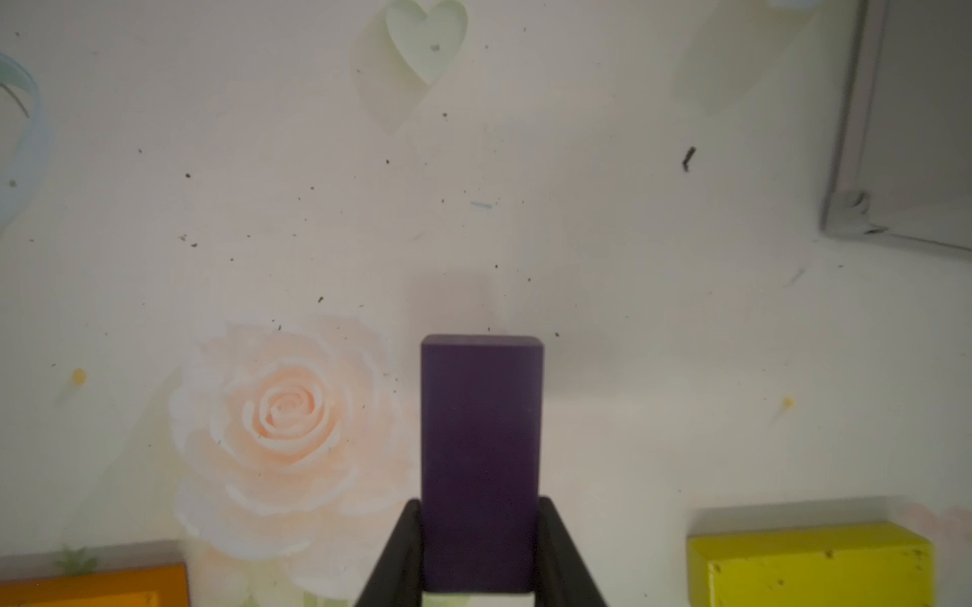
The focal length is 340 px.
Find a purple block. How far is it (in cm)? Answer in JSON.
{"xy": [481, 372], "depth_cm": 8.1}
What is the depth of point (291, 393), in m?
0.142
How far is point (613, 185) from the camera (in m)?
0.142
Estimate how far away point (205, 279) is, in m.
0.140
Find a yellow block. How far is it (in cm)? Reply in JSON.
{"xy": [855, 565], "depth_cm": 13.3}
